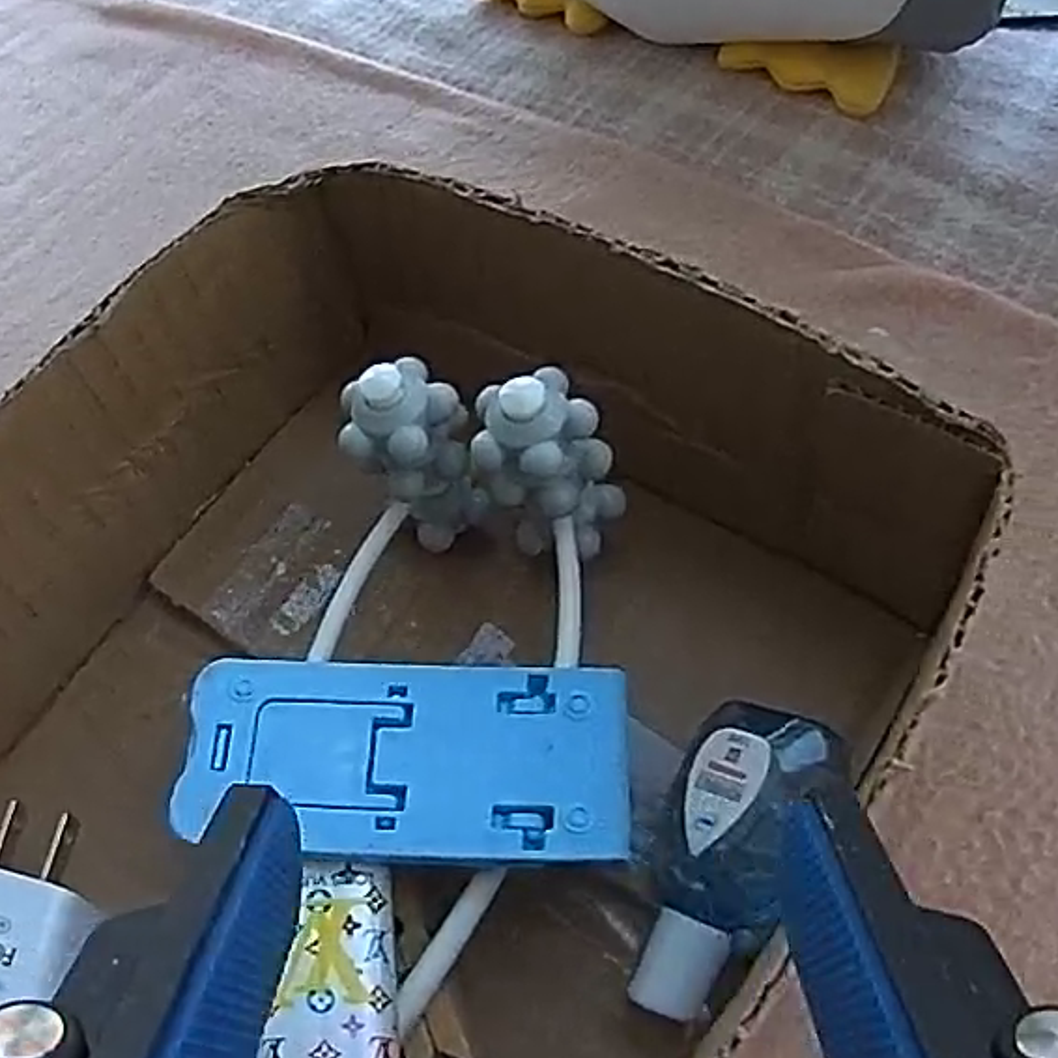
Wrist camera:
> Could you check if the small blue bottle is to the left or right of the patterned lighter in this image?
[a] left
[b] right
[b] right
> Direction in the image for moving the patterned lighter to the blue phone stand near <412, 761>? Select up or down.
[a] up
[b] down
[a] up
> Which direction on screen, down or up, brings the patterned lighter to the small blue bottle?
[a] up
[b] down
[a] up
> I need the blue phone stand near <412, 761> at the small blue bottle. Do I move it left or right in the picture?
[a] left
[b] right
[b] right
